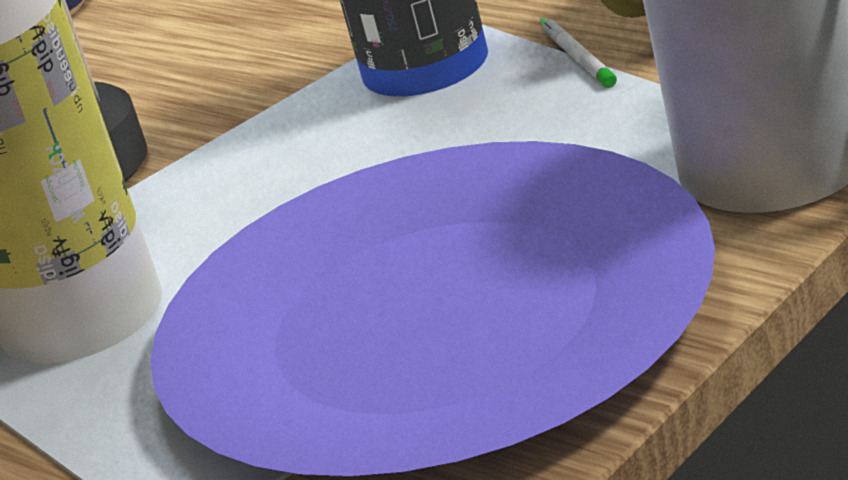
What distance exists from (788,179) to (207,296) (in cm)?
25.2

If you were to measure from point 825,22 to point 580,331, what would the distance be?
16.1 cm

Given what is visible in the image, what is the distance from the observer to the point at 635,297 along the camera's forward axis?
880 mm

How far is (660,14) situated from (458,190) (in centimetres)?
13.5

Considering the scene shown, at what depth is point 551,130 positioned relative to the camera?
1033mm

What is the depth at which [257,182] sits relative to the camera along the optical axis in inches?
41.60

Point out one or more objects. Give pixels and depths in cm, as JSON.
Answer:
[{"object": "plate", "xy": [432, 308], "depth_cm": 92.0}]

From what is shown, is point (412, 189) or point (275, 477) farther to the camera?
point (412, 189)

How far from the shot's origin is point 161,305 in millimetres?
981

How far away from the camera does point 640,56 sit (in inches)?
42.49

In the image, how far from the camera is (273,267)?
3.168 ft

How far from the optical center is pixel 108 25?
4.138 feet

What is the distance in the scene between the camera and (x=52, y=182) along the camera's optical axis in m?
0.918

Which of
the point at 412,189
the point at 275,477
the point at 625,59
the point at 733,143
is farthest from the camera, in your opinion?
the point at 625,59

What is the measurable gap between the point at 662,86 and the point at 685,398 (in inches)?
6.21

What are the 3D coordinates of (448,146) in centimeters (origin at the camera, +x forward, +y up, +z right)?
(104.3, 4.4, 1.2)

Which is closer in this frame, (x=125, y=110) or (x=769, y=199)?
(x=769, y=199)

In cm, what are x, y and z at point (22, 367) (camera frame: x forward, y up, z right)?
(96.4, -5.6, -17.5)
